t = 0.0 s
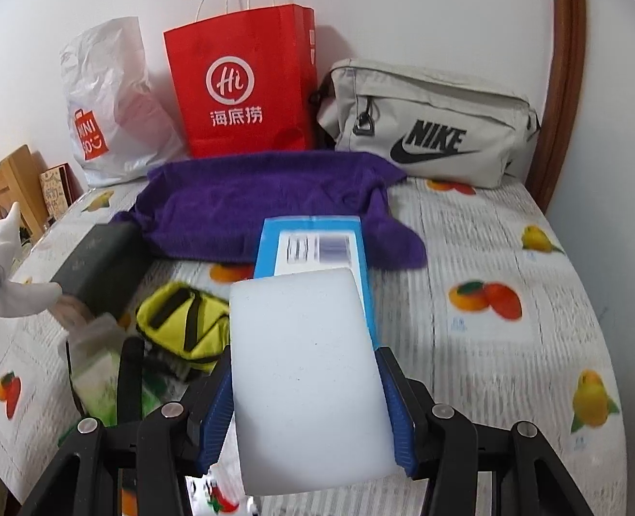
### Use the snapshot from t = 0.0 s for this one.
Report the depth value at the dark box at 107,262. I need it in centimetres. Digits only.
24.1

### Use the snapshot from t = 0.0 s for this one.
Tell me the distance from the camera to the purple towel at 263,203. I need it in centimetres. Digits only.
39.0

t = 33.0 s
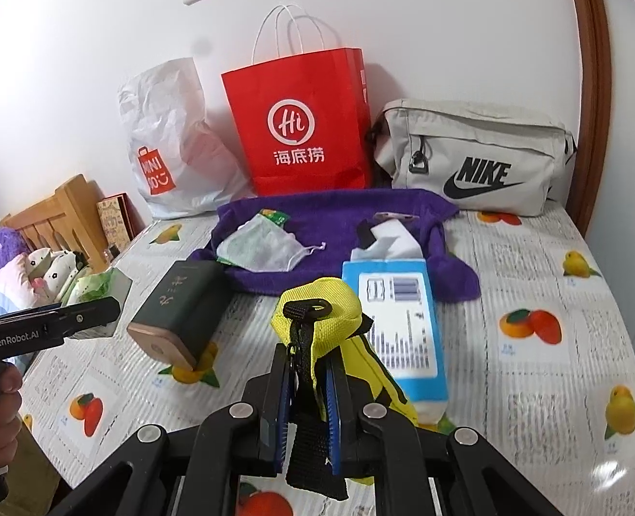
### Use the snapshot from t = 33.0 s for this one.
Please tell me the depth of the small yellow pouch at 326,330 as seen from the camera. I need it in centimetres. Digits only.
10.5

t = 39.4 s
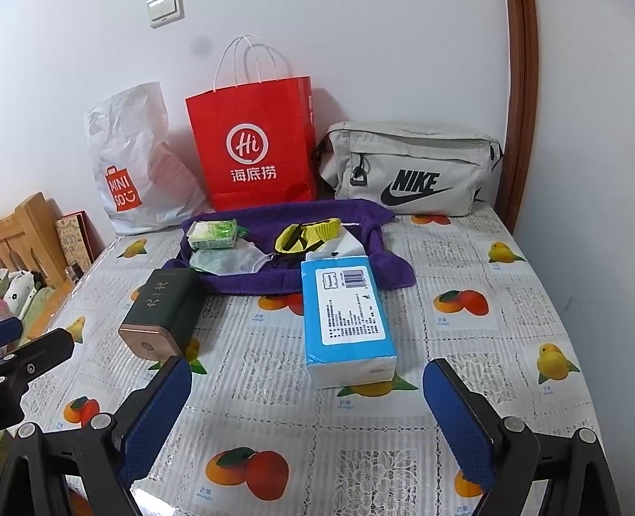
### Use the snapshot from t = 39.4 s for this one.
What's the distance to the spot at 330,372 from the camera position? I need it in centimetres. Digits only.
27.9

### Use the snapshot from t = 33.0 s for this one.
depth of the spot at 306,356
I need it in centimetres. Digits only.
10.1

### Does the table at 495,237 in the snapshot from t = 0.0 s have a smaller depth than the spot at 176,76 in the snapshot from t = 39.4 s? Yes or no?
yes

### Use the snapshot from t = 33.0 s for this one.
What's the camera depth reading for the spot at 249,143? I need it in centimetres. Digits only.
52.5

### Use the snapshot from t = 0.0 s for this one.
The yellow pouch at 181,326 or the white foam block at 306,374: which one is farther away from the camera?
yellow pouch

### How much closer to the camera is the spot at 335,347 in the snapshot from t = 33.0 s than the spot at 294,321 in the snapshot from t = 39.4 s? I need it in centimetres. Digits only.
27.8

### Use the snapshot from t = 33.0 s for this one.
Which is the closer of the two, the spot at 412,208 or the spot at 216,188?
spot at 412,208

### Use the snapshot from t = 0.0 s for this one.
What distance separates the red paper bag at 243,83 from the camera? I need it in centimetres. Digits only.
40.2

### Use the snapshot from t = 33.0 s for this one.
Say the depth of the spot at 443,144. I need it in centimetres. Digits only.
42.1

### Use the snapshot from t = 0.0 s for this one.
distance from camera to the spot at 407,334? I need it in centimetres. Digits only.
24.4

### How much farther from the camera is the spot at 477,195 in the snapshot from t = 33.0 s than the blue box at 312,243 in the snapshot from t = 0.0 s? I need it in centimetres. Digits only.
19.2

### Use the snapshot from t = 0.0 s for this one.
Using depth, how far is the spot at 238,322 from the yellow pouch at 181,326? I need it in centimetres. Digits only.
15.1

